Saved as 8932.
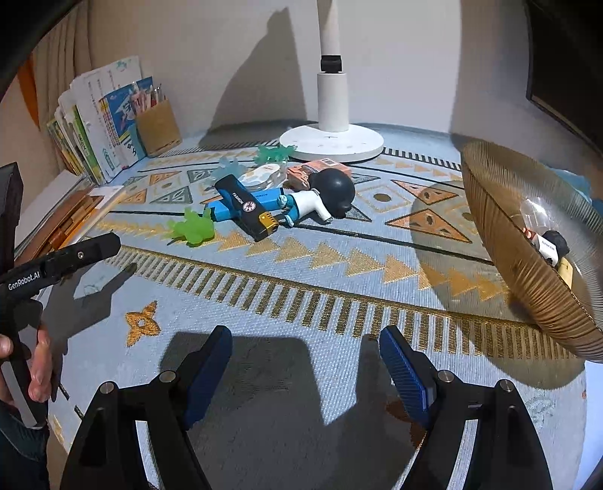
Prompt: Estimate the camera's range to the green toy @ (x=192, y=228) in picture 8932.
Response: 184 millimetres.

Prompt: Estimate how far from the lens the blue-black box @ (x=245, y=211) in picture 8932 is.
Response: 188 millimetres.

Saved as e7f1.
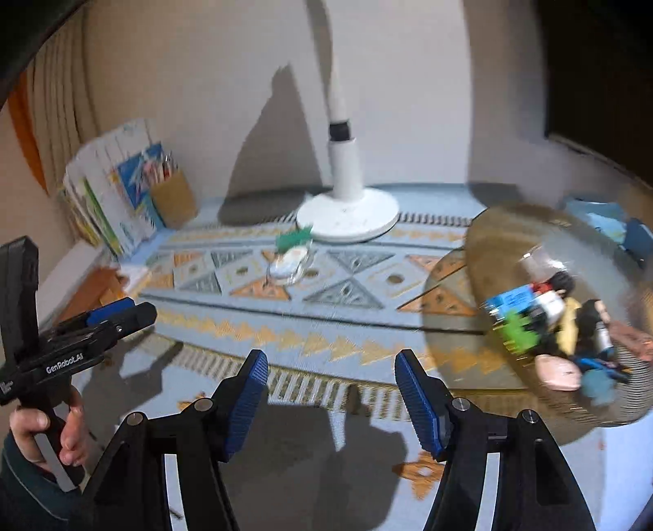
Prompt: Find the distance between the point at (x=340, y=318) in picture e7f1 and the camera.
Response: 240 millimetres.

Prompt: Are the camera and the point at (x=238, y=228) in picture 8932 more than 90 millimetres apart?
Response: Yep.

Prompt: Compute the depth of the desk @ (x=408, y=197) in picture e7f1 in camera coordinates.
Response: 398 millimetres.

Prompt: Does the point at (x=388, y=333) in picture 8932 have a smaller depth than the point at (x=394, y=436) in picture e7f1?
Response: Yep.

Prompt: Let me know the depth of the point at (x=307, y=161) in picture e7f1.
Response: 423 millimetres.

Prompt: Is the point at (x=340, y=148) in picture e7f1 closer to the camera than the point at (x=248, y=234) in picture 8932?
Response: Nope.

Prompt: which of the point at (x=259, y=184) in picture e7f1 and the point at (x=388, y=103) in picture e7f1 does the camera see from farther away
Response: The point at (x=259, y=184) in picture e7f1.

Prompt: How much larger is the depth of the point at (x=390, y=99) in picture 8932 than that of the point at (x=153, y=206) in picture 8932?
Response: 51 millimetres.

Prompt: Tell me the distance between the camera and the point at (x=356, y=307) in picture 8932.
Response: 141 millimetres.

